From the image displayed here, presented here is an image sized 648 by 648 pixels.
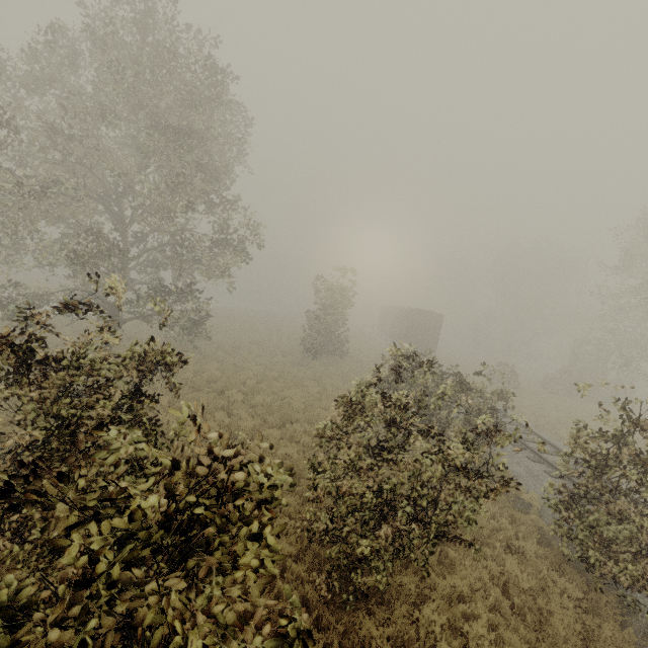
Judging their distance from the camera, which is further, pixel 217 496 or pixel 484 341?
pixel 484 341

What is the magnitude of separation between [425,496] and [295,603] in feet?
7.65

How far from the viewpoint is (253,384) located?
1556 cm

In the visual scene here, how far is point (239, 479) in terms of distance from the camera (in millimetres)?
3312

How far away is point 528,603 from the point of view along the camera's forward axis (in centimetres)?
618

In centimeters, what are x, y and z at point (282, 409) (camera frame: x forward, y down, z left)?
(1270, 335, 161)

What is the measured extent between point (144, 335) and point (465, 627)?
21819mm

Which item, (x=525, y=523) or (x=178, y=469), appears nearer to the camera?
(x=178, y=469)

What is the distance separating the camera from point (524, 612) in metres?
6.09

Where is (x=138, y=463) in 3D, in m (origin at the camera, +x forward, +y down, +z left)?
(4.09, 1.76, 2.35)

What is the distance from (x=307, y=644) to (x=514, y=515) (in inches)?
312

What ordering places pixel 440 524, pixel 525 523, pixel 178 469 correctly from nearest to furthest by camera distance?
1. pixel 178 469
2. pixel 440 524
3. pixel 525 523

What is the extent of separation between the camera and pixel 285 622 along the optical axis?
10.2 ft

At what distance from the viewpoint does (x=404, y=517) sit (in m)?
4.79

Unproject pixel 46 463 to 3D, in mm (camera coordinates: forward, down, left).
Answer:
(4203, 1806, 3605)

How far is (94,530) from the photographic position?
284 cm

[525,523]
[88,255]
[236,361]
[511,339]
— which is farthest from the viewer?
[511,339]

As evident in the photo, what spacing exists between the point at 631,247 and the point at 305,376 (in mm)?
24540

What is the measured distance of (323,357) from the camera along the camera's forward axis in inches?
981
